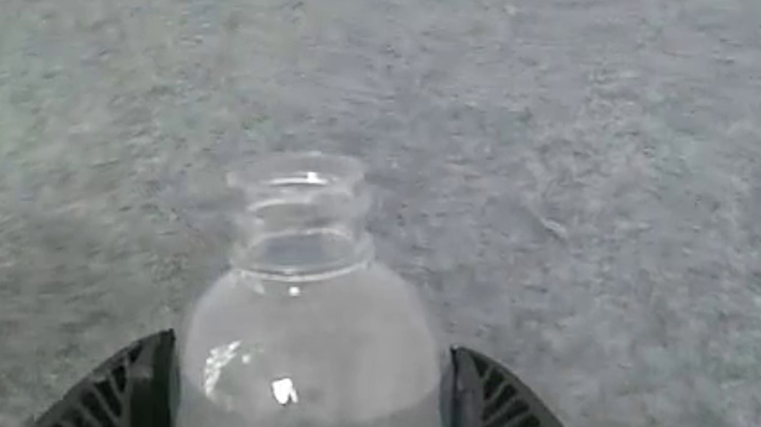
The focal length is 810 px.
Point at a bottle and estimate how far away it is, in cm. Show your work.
Position in the image: (311, 397)
Endpoints: (174, 391), (446, 391)
Apparent size = 446 - 174 = 272 px
Real size ≈ 4.1 cm
Distance = focal length · real size / apparent size = 810 · 4.1 / 272 = 12.2 cm
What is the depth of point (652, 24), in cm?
40.1
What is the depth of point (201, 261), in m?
0.314
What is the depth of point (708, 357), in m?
0.275
